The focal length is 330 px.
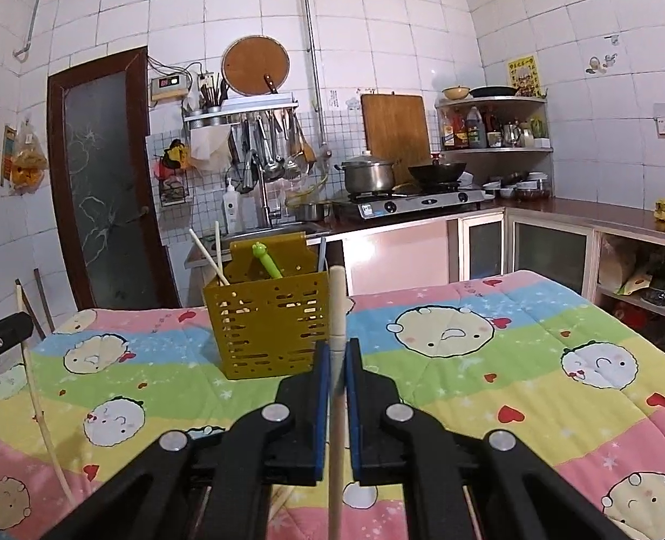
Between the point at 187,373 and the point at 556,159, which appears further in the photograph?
the point at 556,159

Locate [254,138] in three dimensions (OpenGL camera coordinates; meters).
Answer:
(-0.397, 0.662, -1.563)

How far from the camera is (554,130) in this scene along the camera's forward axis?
63.32 inches

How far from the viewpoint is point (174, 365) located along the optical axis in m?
0.434

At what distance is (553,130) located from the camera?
1.608 metres

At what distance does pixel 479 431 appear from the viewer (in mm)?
257

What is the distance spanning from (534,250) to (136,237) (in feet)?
6.771

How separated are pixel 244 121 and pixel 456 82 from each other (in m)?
1.489

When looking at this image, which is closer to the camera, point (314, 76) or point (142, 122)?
point (142, 122)

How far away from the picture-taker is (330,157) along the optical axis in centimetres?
171.9

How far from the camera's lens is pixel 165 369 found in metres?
0.426

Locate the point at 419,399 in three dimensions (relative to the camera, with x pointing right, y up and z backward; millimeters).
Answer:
(90, -136, -322)

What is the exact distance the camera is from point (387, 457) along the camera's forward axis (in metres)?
0.068

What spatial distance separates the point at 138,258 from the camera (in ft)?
5.221

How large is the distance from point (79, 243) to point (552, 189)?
2.847 m

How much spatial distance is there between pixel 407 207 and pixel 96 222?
1.620 metres

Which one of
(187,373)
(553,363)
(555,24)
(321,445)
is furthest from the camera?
(555,24)

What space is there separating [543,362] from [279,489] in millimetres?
308

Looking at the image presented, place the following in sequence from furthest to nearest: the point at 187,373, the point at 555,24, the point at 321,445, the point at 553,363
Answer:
the point at 555,24 > the point at 187,373 > the point at 553,363 > the point at 321,445

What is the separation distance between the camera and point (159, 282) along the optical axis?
5.393 ft

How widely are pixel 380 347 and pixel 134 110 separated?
1.736 metres

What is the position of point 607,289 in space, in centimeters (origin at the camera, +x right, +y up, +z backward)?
(119.1, -9.4, -107.6)

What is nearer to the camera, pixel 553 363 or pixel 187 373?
pixel 553 363
